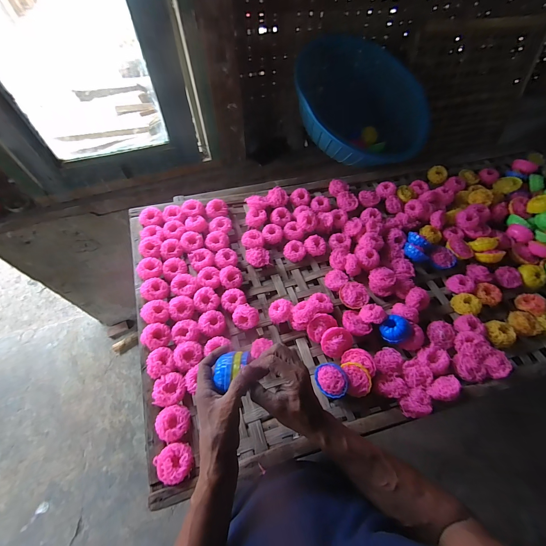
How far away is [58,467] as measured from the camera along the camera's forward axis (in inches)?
45.06

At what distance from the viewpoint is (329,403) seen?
0.480 m

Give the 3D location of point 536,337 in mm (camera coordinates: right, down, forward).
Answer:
(522, 128, 525)

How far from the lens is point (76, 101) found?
1330 mm

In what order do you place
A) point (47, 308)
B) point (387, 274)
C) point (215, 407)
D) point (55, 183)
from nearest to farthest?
point (215, 407), point (387, 274), point (55, 183), point (47, 308)

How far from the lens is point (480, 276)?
590mm

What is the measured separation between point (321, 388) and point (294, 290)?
0.703 ft

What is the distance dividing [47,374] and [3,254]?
2.427ft

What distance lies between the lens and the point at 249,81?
819mm

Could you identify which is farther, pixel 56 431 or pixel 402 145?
pixel 56 431

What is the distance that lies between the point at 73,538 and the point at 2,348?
937mm

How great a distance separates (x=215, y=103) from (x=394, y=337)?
772 millimetres

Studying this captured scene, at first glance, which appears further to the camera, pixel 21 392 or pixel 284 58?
pixel 21 392

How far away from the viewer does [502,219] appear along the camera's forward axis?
67.8cm

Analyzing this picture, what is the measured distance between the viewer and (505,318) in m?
0.557

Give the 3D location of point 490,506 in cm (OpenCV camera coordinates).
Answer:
(90.1, 96.7, 109.4)

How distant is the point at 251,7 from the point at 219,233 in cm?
59.5

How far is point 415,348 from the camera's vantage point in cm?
51.3

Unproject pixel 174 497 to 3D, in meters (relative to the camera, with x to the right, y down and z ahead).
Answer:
(-0.150, 0.342, 0.404)

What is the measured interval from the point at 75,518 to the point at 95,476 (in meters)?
0.138

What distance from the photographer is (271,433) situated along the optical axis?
45.5 centimetres

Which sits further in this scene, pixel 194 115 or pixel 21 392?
pixel 21 392

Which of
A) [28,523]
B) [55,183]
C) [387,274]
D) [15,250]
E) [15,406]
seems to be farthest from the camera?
[15,406]
